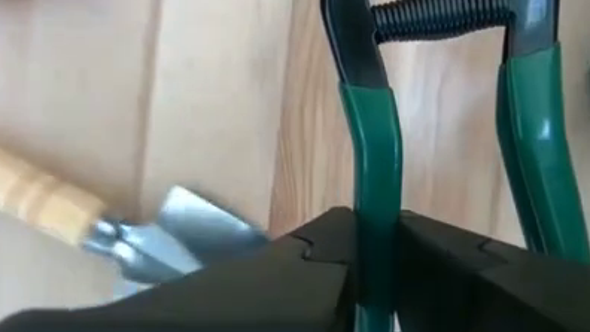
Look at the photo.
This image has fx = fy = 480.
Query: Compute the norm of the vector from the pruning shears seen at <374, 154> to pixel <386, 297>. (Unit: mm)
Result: 28
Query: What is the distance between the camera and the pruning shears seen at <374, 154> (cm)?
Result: 9.7
